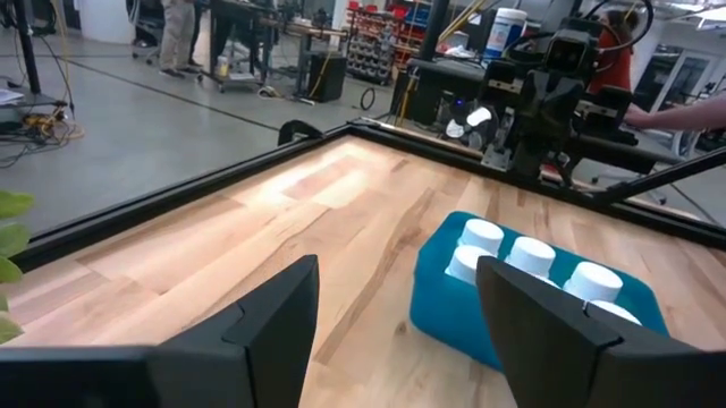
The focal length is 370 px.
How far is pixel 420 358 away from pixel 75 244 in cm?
28.0

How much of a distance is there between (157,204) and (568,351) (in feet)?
1.19

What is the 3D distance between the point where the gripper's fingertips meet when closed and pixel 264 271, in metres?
0.21

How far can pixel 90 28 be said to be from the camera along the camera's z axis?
381.9cm

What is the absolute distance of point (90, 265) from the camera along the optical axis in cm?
26.7

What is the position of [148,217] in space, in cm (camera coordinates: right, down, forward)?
(-20.1, 0.9, 33.6)

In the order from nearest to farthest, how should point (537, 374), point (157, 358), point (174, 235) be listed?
1. point (157, 358)
2. point (537, 374)
3. point (174, 235)

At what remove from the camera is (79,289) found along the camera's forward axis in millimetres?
248

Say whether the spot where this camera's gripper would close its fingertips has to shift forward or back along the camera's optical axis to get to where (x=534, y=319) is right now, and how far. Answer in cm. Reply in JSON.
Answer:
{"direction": "back", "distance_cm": 3.3}

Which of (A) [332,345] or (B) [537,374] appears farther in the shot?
(A) [332,345]

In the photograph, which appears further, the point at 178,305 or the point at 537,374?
the point at 178,305

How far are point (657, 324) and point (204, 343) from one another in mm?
337

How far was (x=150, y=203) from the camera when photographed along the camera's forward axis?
339 millimetres

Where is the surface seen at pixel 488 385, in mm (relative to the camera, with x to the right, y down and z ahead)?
(78, 114, 234)

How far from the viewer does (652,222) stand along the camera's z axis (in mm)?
653

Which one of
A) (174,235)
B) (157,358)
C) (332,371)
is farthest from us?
(174,235)

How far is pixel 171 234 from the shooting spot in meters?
0.31

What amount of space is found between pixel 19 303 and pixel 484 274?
0.946 feet

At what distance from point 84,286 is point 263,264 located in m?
0.12

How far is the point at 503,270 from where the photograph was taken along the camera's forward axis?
93 millimetres

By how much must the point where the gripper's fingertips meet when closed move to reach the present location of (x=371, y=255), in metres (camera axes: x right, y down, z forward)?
(-0.005, 0.024, 0.218)

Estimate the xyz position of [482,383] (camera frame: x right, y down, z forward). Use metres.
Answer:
(0.075, 0.113, 0.235)

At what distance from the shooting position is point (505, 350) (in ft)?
0.29

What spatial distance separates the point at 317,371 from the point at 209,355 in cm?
19.6

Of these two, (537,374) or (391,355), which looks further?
(391,355)

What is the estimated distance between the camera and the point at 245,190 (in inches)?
15.41

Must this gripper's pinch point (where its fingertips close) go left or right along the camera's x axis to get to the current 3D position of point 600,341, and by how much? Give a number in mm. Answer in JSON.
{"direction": "right", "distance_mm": 28}
